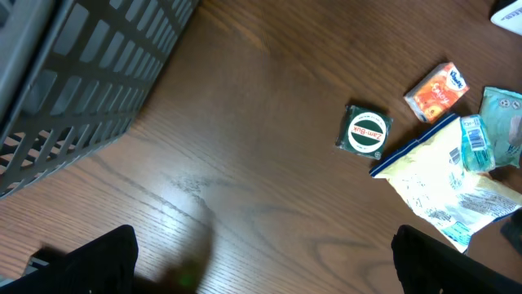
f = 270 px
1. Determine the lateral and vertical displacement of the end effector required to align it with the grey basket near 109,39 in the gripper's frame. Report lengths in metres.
left: 0.098 metres, then up: 0.060 metres
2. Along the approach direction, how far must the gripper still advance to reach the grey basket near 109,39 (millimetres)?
about 112 millimetres
